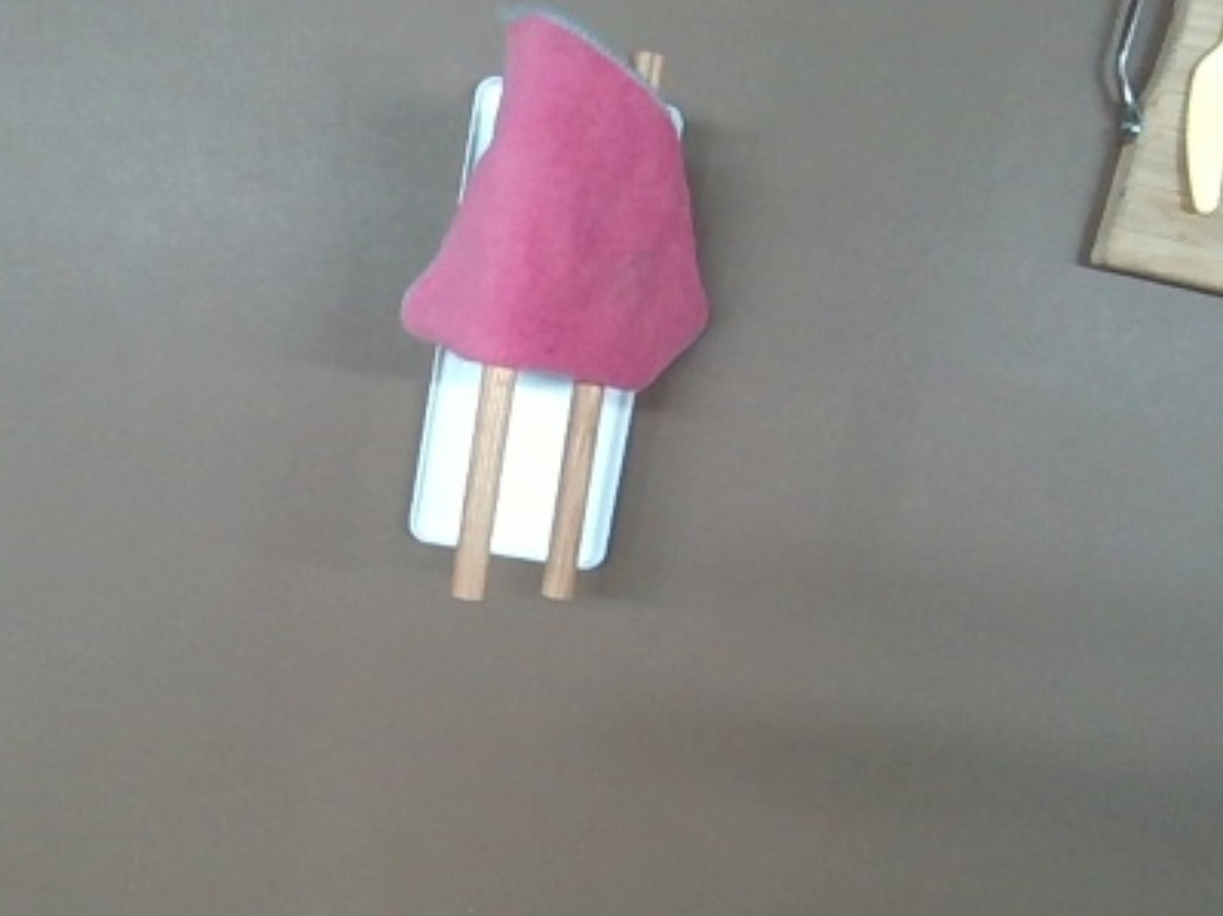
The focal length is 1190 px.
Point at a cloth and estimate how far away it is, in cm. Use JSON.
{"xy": [565, 271], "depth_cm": 49.4}
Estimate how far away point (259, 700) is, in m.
0.66
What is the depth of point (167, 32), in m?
0.60
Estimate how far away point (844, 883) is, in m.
0.67
